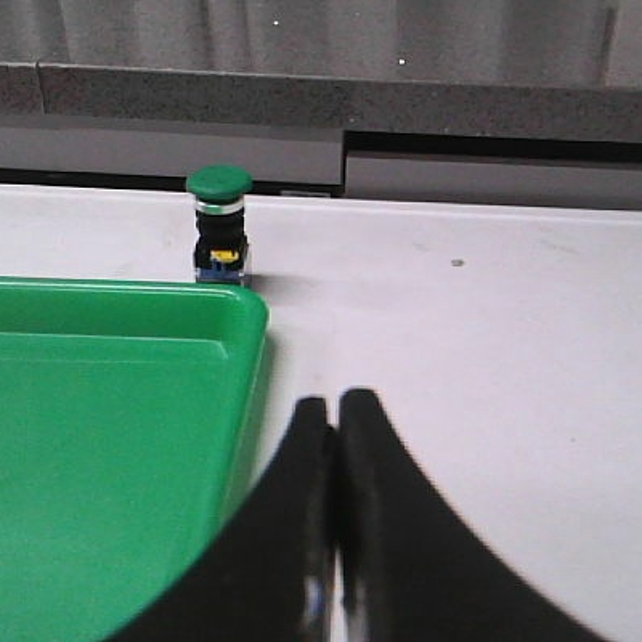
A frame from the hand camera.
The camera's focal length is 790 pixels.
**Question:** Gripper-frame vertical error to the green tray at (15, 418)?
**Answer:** down 0.146 m

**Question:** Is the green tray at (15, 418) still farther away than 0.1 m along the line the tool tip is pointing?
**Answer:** yes

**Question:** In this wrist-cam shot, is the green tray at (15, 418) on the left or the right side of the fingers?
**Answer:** left

